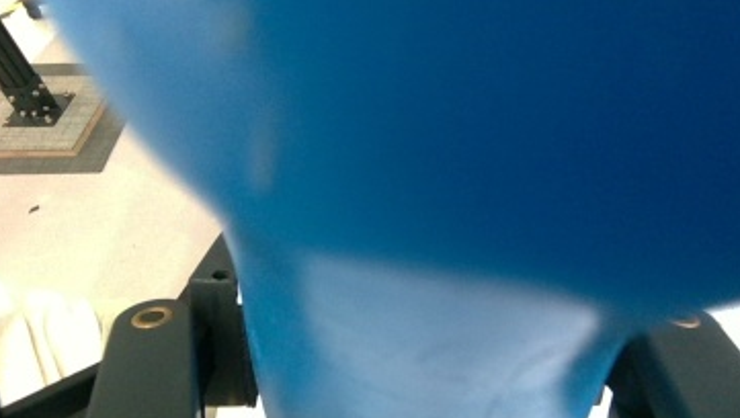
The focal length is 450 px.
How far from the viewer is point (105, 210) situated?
1.248 m

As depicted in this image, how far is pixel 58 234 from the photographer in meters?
1.187

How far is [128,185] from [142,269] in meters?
0.335

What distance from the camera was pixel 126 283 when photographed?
108.8 centimetres

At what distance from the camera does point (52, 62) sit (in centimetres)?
178.2

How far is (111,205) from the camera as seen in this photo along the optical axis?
4.134 feet

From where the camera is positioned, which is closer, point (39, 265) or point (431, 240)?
point (431, 240)

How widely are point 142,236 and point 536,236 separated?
4.301 feet

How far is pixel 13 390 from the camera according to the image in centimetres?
29.8

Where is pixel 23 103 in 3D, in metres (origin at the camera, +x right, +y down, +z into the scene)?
(-1.204, -0.367, 1.475)

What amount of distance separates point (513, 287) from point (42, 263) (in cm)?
139.9

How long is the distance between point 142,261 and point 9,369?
0.896 m

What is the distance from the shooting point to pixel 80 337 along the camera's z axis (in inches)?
14.62

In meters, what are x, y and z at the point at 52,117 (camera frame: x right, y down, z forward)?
(-1.136, -0.326, 1.524)

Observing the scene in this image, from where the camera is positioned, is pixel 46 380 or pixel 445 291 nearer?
pixel 445 291

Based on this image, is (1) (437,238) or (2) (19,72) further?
(2) (19,72)

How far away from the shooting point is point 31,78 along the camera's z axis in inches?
57.51

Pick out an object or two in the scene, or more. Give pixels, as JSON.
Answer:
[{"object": "blue bottle", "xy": [484, 119]}]
